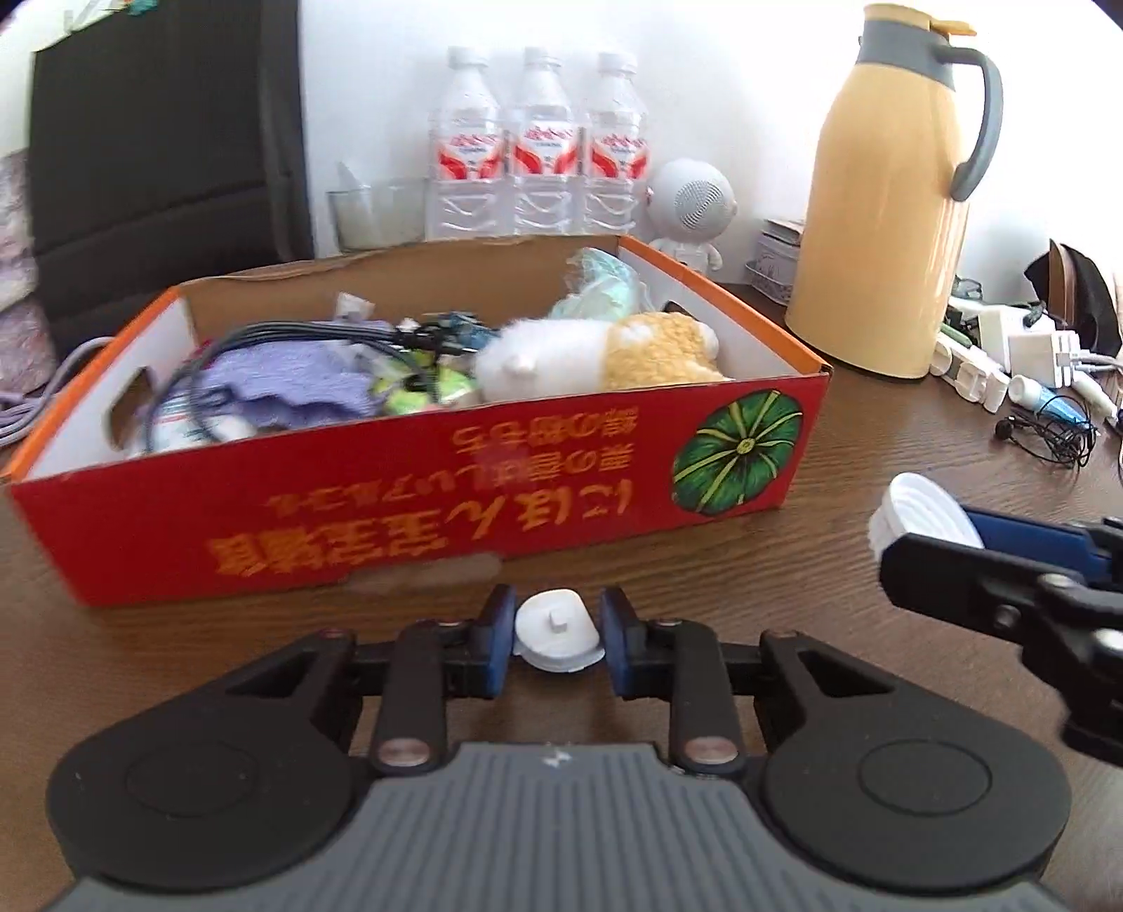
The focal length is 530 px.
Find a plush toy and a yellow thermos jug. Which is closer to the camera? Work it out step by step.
Plush toy: pixel (535, 359), depth ≈ 23.9 cm
Yellow thermos jug: pixel (895, 182), depth ≈ 28.0 cm
Compare the depths: 23.9 < 28.0
Closer to the camera: plush toy
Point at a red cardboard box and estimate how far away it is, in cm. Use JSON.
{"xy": [298, 508], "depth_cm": 15.3}
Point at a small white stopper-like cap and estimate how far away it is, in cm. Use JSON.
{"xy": [914, 504], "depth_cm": 11.9}
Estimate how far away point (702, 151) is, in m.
0.440
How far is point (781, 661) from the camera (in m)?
0.082
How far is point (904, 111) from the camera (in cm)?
25.1
